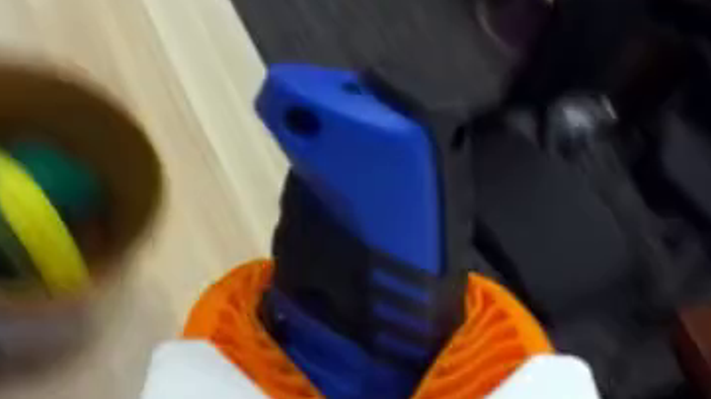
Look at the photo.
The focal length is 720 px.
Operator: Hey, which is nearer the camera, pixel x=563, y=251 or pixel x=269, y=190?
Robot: pixel x=269, y=190
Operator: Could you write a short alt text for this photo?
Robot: A blue and black handheld object is gripped between orange, ribbed gripper fingers, with a blurry round container off to the left.
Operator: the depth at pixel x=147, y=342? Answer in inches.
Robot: approx. 16.5 in
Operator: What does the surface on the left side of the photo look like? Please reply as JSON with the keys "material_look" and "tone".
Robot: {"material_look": "wood grain", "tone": "light"}
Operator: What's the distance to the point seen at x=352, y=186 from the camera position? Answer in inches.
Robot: approx. 6.2 in
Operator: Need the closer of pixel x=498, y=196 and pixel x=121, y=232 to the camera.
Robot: pixel x=121, y=232
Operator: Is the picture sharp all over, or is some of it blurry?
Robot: It's fairly soft overall, and the background is noticeably blurrier than the middle of the picture.
